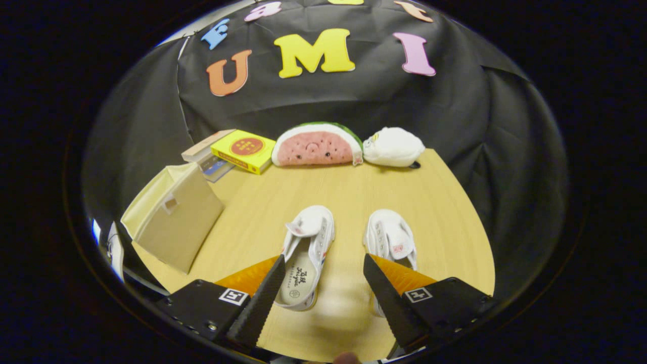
### How far off is the counter at x=328, y=192 from whoever took this picture? Reply in plain English.
From the viewpoint of this photo, the counter at x=328, y=192 is 433 millimetres away.

### How far from the counter at x=328, y=192 is the book at x=242, y=150? Reply in plain English.
Going straight from the book at x=242, y=150 to the counter at x=328, y=192 covers 379 millimetres.

### What's the z-distance of the book at x=242, y=150 from the camera? Reply in plain English.
In camera coordinates, the book at x=242, y=150 has a depth of 539 millimetres.

### What is the true length of the watermelon toy at x=316, y=145, not its size in pixels? Reply in plain English.
The length of the watermelon toy at x=316, y=145 is about 277 millimetres.

### How far away does the soft toy at x=394, y=147 sit from the point where this was shot? Reply in plain English.
The depth of the soft toy at x=394, y=147 is 444 millimetres.

